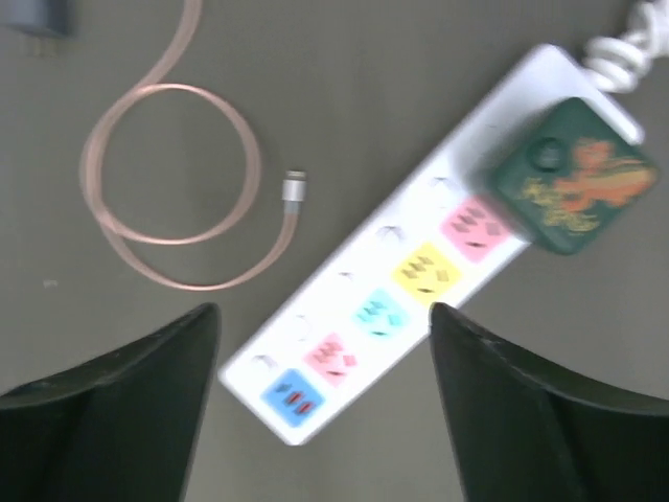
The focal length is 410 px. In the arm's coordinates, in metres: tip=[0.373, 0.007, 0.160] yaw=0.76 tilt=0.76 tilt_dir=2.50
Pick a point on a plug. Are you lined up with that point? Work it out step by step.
Plug: pixel (43, 21)
Spot straight below the gripper: (355, 263)
Offset right in the picture ≈ -0.217 m
Offset up in the picture ≈ 0.159 m
Picture right, in the arm's axes = (cos(yaw), sin(yaw)) = (cos(0.76), sin(0.76)) = (0.725, 0.689)
Picture up, in the arm's axes = (-sin(yaw), cos(yaw)) = (-0.689, 0.725)
Move = offset right × picture right + offset up × picture up = -0.217 × (0.725, 0.689) + 0.159 × (-0.689, 0.725) = (-0.267, -0.034) m
Target = tip + move = (0.373, 0.007) + (-0.267, -0.034) = (0.106, -0.027) m
Length of the move = √((-0.267)² + (-0.034)²) = 0.269 m
Lined up (within 0.02 m)? 0.269 ≥ 0.02, so no
